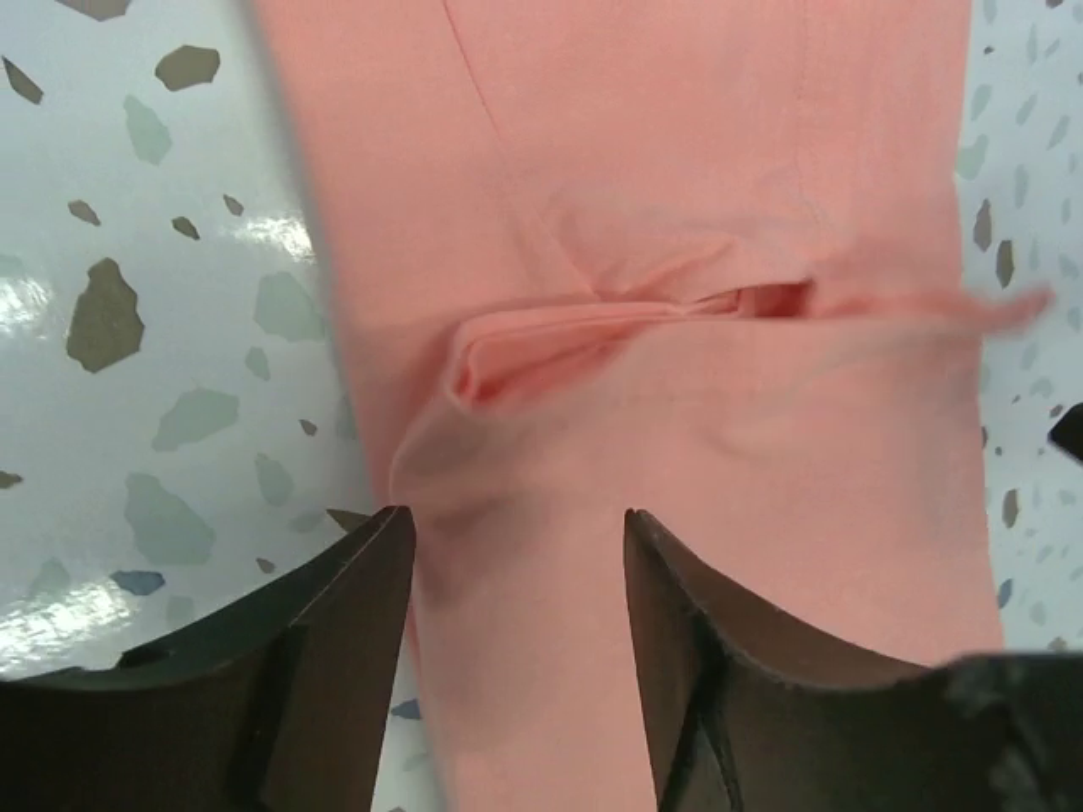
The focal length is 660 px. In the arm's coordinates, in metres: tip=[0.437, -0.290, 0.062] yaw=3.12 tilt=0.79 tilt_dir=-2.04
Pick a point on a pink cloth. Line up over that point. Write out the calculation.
Pink cloth: at (645, 237)
Where the gripper would land: (472, 486)
Error right in the image ≈ 0.054 m
Error up in the image ≈ 0.068 m
Image right, in the arm's axes = (cos(yaw), sin(yaw)) = (cos(3.12), sin(3.12)) = (-1.000, 0.022)
Image up, in the arm's axes = (-sin(yaw), cos(yaw)) = (-0.022, -1.000)
Move = error right × image right + error up × image up = 0.054 × (-1.000, 0.022) + 0.068 × (-0.022, -1.000) = (-0.055, -0.067) m
New position = tip + move = (0.437, -0.290) + (-0.055, -0.067) = (0.382, -0.357) m
Distance to move = √((-0.055)² + (-0.067)²) = 0.087 m
Lined up before moving (within 0.02 m)? 0.087 ≥ 0.02, so no
